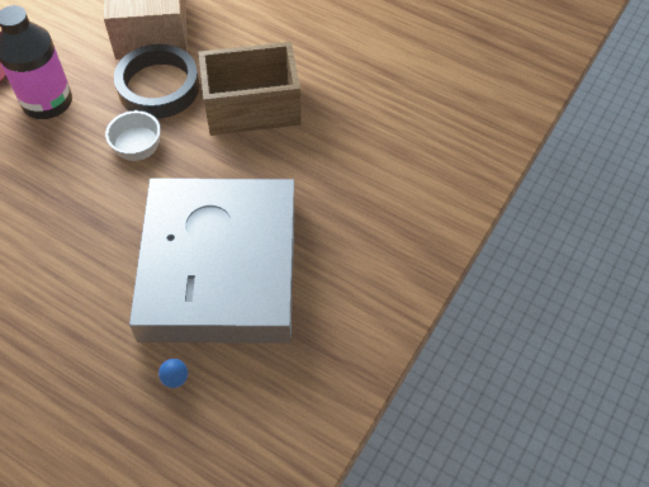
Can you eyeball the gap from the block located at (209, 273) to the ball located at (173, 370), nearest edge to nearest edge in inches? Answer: 1.0
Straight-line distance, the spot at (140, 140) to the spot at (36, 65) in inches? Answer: 5.3
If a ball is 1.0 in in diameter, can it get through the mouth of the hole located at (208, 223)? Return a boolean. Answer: true
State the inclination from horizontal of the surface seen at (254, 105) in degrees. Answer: 90
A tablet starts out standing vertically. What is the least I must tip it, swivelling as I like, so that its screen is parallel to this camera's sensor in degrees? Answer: 58
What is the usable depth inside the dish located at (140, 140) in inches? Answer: 0.8
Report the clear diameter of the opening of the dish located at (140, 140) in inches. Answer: 2.2
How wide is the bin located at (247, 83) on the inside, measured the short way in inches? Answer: 2.3
